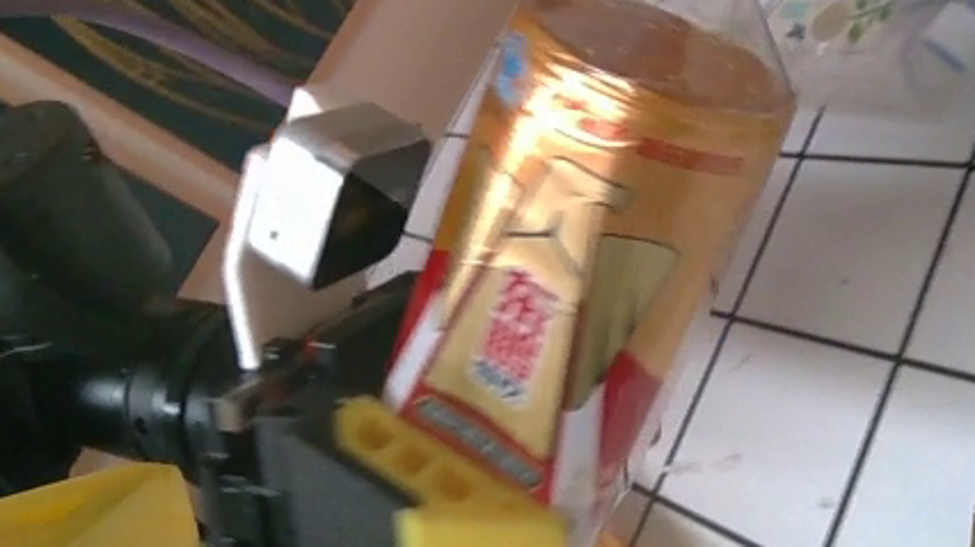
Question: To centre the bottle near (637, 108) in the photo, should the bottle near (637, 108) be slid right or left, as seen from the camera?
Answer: left

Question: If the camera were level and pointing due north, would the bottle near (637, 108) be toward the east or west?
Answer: east

